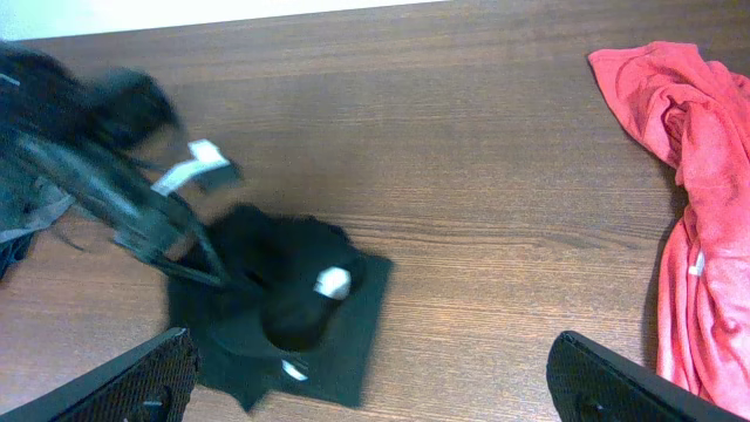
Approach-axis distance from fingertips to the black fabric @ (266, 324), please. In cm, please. approximately 22.9 cm
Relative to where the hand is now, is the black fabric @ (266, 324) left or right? left
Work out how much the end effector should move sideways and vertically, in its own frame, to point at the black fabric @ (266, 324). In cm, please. left: 10.8 cm / down: 19.3 cm
